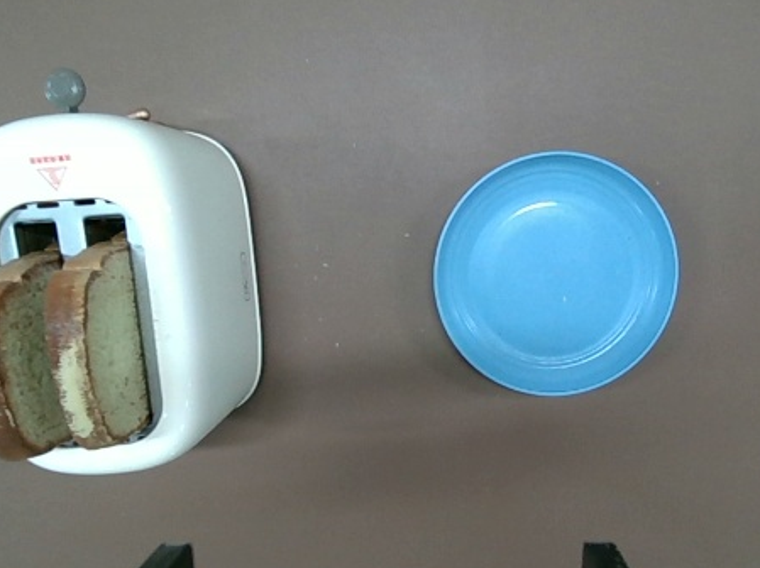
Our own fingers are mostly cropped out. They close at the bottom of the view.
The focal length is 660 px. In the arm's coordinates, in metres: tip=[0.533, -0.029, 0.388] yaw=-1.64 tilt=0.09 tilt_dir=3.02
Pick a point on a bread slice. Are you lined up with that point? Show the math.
Bread slice: pixel (11, 391)
Where the gripper would land: (422, 300)
Offset right in the picture ≈ -0.207 m
Offset up in the picture ≈ -0.006 m
Picture right, in the arm's axes = (cos(yaw), sin(yaw)) = (cos(-1.64), sin(-1.64)) = (-0.069, -0.998)
Picture up, in the arm's axes = (-sin(yaw), cos(yaw)) = (0.998, -0.069)
Move = offset right × picture right + offset up × picture up = -0.207 × (-0.069, -0.998) + (-0.006) × (0.998, -0.069) = (0.008, 0.207) m
New position = tip + move = (0.533, -0.029) + (0.008, 0.207) = (0.541, 0.178) m
Distance to move = √(0.008² + 0.207²) = 0.207 m
Lined up (within 0.02 m)? 0.207 ≥ 0.02, so no
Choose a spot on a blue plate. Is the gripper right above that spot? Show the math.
Blue plate: pixel (556, 261)
Where the gripper would land: (422, 300)
Offset right in the picture ≈ 0.112 m
Offset up in the picture ≈ 0.033 m
Picture right, in the arm's axes = (cos(yaw), sin(yaw)) = (cos(-1.64), sin(-1.64)) = (-0.069, -0.998)
Picture up, in the arm's axes = (-sin(yaw), cos(yaw)) = (0.998, -0.069)
Move = offset right × picture right + offset up × picture up = 0.112 × (-0.069, -0.998) + 0.033 × (0.998, -0.069) = (0.025, -0.114) m
New position = tip + move = (0.533, -0.029) + (0.025, -0.114) = (0.558, -0.143) m
Distance to move = √(0.025² + (-0.114)²) = 0.117 m
Lined up (within 0.02 m)? 0.117 ≥ 0.02, so no
